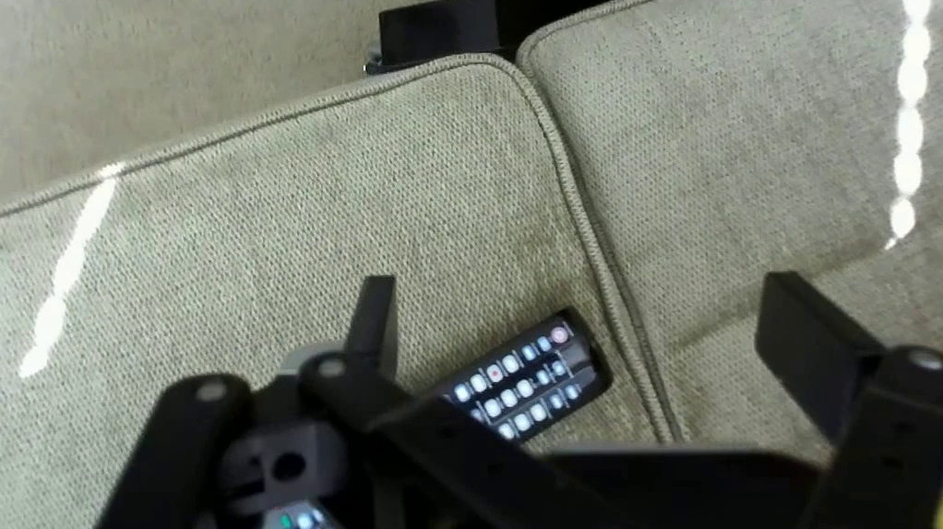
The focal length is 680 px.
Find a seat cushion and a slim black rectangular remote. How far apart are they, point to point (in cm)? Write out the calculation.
Seat cushion: at (793, 97), depth ≈ 39.4 cm
Slim black rectangular remote: at (526, 385), depth ≈ 34.9 cm
Offset across the image ≈ 22.4 cm
Depth offset = 39.4 - 34.9 = 4.5 cm
Distance = sqrt(offset across the image^2 + depth offset^2) = sqrt(22.4^2 + 4.5^2) = 22.8 cm
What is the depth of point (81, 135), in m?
0.90
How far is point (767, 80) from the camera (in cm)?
39.8
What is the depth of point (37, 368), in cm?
36.4
